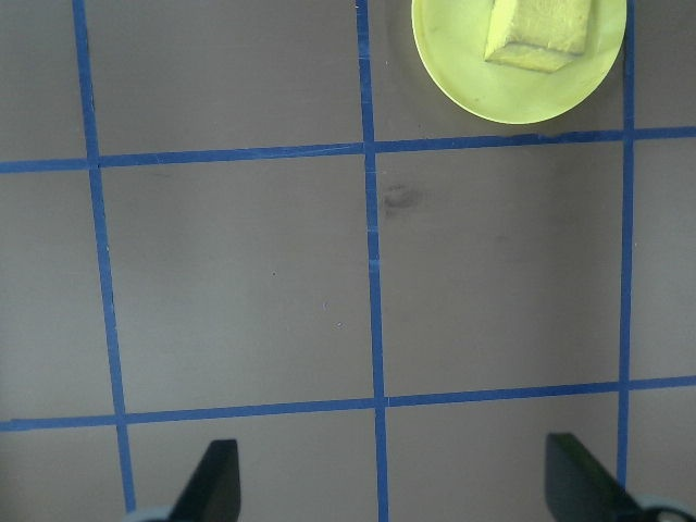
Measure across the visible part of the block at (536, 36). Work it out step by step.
Actual size: about 7.6 cm
Edges: (488, 36), (586, 36)
Size in pixels = 586 - 488 = 98 px
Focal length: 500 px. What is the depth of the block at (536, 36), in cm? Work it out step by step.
Distance from the camera = focal length * actual size / size in pixels = 500 * 7.6 / 98 = 38.8 cm
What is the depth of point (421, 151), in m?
0.452
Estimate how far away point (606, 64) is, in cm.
43.0
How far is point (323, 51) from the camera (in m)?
0.438
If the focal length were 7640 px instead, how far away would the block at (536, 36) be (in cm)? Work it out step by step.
Distance from the camera = focal length * actual size / size in pixels = 7640 * 7.6 / 98 = 592.5 cm
